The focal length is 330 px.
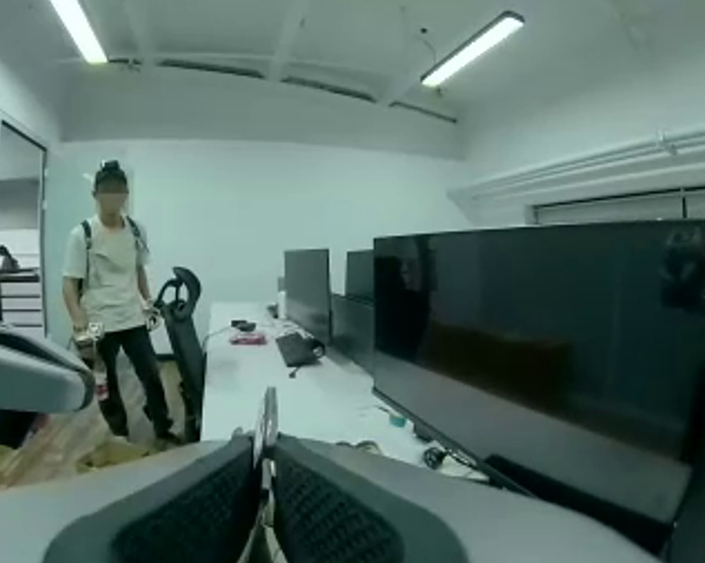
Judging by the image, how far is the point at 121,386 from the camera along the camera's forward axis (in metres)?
2.491

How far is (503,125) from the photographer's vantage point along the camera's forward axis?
3996 millimetres

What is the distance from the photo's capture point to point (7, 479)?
1.021 meters

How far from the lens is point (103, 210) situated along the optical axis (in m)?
1.337

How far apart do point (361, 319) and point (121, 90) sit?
12.346ft

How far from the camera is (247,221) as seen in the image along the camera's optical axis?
11.311 feet

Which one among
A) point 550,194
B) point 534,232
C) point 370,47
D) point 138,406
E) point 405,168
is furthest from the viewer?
point 405,168

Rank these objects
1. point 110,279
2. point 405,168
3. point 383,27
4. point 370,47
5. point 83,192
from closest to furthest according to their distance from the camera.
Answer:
point 110,279 → point 83,192 → point 383,27 → point 370,47 → point 405,168

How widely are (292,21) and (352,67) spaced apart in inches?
40.03

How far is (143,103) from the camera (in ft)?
9.700

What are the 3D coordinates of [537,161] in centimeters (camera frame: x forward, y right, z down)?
(365.1, 214.0, -131.9)

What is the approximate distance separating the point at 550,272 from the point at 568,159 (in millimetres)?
3495

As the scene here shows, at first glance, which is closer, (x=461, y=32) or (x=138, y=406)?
(x=138, y=406)

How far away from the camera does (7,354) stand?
0.413ft

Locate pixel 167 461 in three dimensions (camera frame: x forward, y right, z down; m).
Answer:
(0.079, -0.050, 0.053)

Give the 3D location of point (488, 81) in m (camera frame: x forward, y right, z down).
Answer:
(3.925, 1.823, -2.478)

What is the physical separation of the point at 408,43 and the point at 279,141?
1.811m

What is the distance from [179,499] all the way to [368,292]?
1532 mm

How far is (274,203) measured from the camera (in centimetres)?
357.7

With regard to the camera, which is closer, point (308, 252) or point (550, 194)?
point (308, 252)

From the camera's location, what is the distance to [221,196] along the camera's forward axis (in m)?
3.326

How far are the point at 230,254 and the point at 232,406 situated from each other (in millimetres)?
2721

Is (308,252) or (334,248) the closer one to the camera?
(308,252)
